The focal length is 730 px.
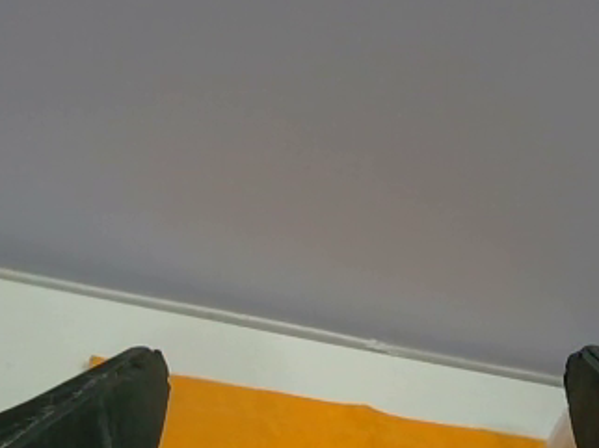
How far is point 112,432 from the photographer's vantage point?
0.125 m

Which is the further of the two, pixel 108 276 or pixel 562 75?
pixel 108 276

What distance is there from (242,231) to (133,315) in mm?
147

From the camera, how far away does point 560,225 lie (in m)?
0.874

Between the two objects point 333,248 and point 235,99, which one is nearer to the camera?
point 235,99

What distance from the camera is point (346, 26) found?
73.1cm

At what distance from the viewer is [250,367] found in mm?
777

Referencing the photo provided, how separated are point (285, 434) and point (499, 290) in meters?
0.364

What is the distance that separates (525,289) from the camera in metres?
0.913

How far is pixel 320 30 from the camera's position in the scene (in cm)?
73.0

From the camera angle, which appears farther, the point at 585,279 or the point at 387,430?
the point at 585,279

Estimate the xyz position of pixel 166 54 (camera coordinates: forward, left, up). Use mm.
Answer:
(726, 124, 159)

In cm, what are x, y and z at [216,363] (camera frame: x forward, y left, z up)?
(76.3, 8.4, -14.5)

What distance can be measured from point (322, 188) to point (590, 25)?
0.336 metres

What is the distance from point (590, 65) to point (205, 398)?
53.8 cm

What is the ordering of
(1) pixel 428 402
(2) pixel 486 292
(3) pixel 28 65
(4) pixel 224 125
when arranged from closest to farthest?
(3) pixel 28 65 < (4) pixel 224 125 < (1) pixel 428 402 < (2) pixel 486 292

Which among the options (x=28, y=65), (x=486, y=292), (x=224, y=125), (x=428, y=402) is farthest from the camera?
(x=486, y=292)

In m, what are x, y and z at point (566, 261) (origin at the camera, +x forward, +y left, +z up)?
(0.902, -0.343, -0.047)

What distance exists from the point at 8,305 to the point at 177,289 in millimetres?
180

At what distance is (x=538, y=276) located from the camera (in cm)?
90.6

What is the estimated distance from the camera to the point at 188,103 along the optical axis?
0.750 meters

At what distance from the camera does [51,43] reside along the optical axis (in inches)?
27.97

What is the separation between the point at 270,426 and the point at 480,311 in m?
0.357
